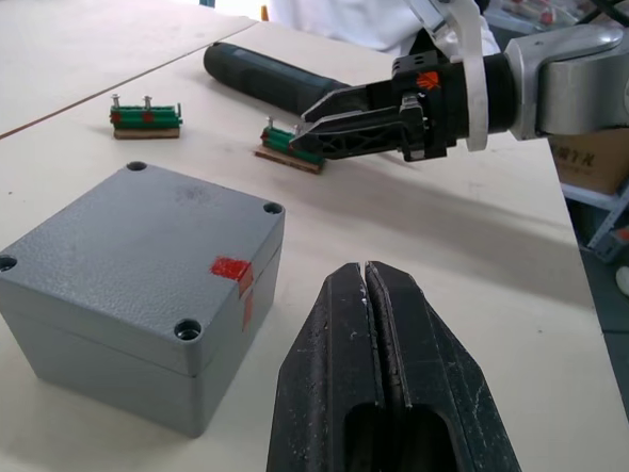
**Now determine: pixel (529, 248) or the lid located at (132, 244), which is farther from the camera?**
pixel (529, 248)

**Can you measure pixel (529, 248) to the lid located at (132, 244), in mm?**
248 mm

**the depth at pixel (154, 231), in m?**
0.151 m

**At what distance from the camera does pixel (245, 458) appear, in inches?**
5.9 in

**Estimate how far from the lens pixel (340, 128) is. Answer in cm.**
25.8 cm

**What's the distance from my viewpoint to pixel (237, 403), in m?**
0.164 m

